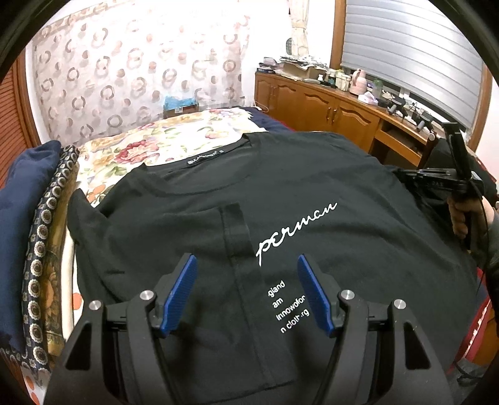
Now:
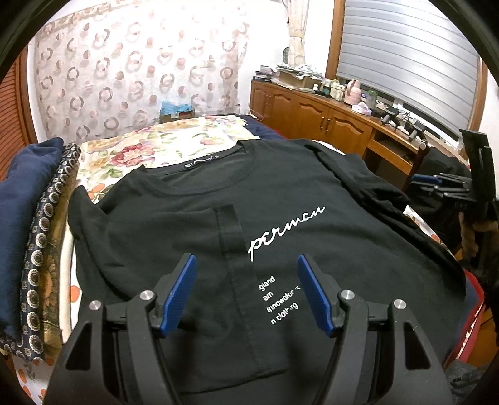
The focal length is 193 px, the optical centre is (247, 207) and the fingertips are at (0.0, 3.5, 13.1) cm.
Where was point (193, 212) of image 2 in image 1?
[196, 212]
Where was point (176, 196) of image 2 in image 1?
[178, 195]
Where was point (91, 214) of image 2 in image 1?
[89, 219]
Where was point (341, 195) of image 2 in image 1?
[354, 190]
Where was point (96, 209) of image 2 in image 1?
[95, 213]
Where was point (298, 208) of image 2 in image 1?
[309, 206]
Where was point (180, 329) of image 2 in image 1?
[183, 338]
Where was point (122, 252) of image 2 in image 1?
[122, 258]
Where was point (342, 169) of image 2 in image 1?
[354, 162]
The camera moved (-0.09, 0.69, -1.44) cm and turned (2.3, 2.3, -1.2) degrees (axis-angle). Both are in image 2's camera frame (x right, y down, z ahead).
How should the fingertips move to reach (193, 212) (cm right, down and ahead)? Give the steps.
Same point in image 1: (196, 212)
Lens distortion: small
Without the rotation = (196, 212) rotated by (-2.3, -2.3, 1.2) degrees = (187, 219)
Shift in y = 219 - 212 = 7 px, too small to triangulate
Depth by eye ≈ 20.8 cm
Right of the camera ≈ -6.0 cm
Down from the camera ≈ 0.5 cm
Offset = (right, down, depth) - fingertips = (-6.0, 0.5, 20.8) - (0.0, 3.5, 13.1) = (-6.0, -3.0, 7.7) cm
If I closed now, would that point be between the fingertips? no
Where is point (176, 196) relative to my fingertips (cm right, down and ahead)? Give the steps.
Same point in image 1: (178, 195)
Lens distortion: small
Without the rotation = (178, 195) rotated by (-2.3, -2.3, 1.2) degrees = (169, 201)
Shift in x = 169 - 176 = -7 px, too small to triangulate
Depth by eye ≈ 23.3 cm
Right of the camera ≈ -9.1 cm
Down from the camera ≈ -1.5 cm
Offset = (right, down, depth) - fingertips = (-9.1, -1.5, 23.3) - (0.0, 3.5, 13.1) = (-9.1, -5.0, 10.2) cm
If I closed now, would that point be between the fingertips? no
